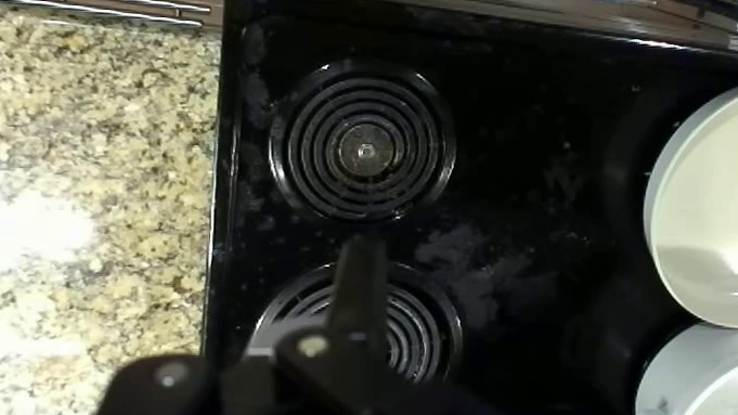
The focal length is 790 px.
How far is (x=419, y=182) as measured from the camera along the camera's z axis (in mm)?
822

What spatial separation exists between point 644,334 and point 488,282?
0.708 feet

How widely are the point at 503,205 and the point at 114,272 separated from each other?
42.0cm

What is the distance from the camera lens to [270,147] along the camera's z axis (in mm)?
791

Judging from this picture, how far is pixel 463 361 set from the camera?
2.984 feet

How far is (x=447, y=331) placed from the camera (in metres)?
0.89

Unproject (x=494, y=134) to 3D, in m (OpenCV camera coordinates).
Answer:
(0.131, -0.076, 0.816)

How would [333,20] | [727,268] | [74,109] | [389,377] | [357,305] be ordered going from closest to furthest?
[389,377] → [357,305] → [333,20] → [74,109] → [727,268]

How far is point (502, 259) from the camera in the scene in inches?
34.24

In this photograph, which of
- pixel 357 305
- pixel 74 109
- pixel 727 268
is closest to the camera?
pixel 357 305

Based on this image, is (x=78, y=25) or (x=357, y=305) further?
(x=78, y=25)

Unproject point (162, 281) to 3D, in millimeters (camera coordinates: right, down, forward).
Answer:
(-220, 79, 889)

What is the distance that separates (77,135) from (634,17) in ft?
1.99

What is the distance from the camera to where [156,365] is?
0.359 ft

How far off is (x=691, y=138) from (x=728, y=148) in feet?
0.25

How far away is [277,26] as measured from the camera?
0.75 m

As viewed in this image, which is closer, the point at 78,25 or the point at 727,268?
the point at 78,25

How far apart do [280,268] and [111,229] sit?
18.0 centimetres

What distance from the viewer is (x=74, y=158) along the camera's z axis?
830 mm

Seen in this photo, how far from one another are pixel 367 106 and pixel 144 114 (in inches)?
8.81

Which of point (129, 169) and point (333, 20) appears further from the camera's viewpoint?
point (129, 169)

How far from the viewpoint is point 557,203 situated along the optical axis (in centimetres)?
85.5

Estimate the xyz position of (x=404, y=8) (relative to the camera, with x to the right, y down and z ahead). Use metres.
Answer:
(0.035, -0.193, 0.764)
